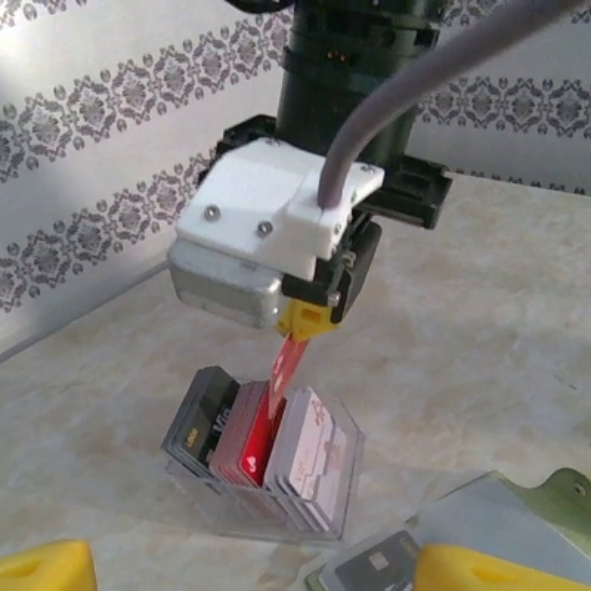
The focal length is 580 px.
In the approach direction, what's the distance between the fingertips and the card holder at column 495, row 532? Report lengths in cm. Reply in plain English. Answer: The forward offset of the card holder at column 495, row 532 from the gripper's fingertips along the gripper's axis is 21.2 cm.
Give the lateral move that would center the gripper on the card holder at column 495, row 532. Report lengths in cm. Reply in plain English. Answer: The left/right gap between the gripper fingers and the card holder at column 495, row 532 measures 15.3 cm right.
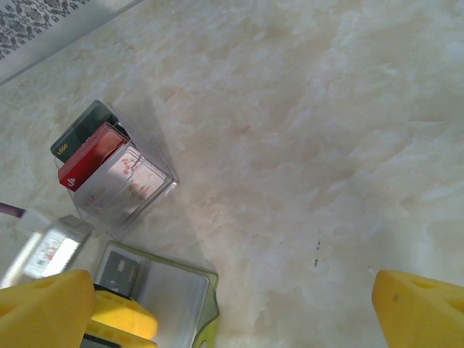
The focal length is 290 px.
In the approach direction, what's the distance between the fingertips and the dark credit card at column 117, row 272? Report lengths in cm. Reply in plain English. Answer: The forward offset of the dark credit card at column 117, row 272 from the gripper's fingertips along the gripper's axis is 16.2 cm.
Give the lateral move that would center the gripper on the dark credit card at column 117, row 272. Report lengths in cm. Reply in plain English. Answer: The left/right gap between the gripper fingers and the dark credit card at column 117, row 272 measures 12.3 cm left.
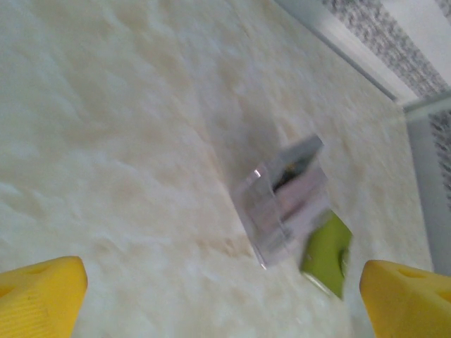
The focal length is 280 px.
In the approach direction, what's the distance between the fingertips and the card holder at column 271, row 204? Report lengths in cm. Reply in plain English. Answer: The forward offset of the card holder at column 271, row 204 from the gripper's fingertips along the gripper's axis is 17.1 cm.
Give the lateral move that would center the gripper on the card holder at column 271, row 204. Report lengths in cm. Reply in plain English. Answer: The left/right gap between the gripper fingers and the card holder at column 271, row 204 measures 5.0 cm right.
